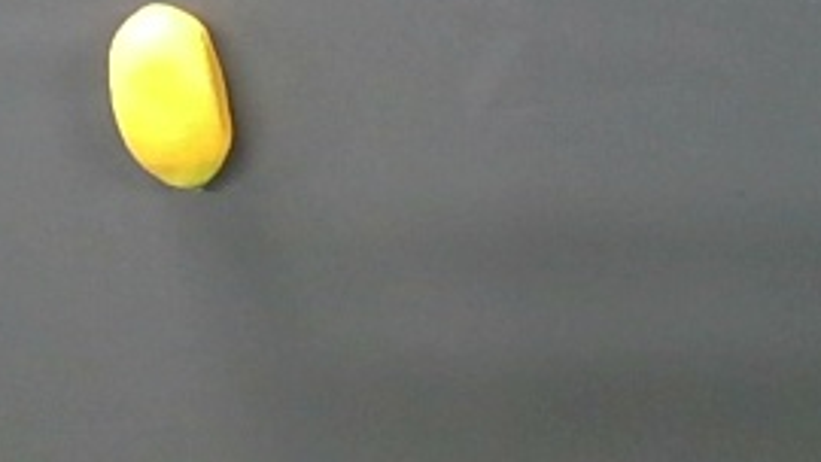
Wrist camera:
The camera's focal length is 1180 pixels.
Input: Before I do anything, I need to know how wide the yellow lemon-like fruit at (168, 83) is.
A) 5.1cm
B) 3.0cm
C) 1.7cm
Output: A
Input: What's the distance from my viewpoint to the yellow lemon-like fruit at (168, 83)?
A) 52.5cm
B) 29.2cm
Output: A
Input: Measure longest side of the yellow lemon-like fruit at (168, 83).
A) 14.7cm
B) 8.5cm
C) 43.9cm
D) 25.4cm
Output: B
